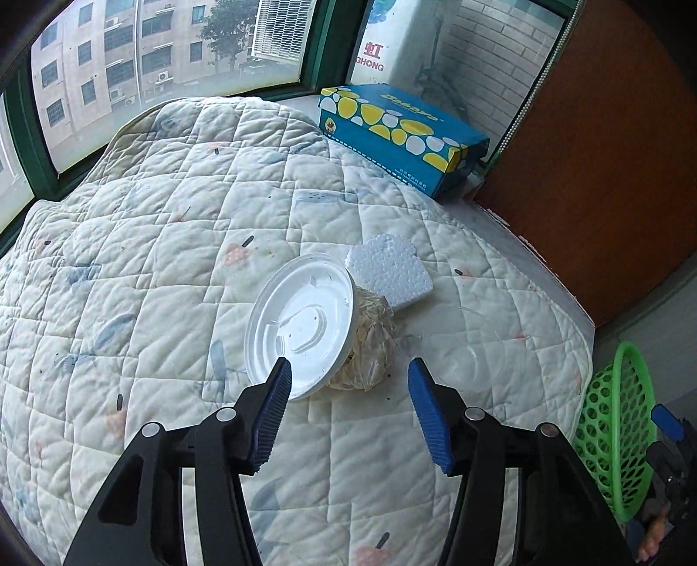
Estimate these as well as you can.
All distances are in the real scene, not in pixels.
* **measured distance the spot at (366, 512) to the spot at (412, 138):** 0.37 m
* **the spot at (477, 278) z-depth:** 0.27 m
* **camera distance the spot at (412, 138) minus the spot at (468, 433):** 0.21 m
* **distance between the spot at (468, 433) and the spot at (545, 405):** 0.23 m
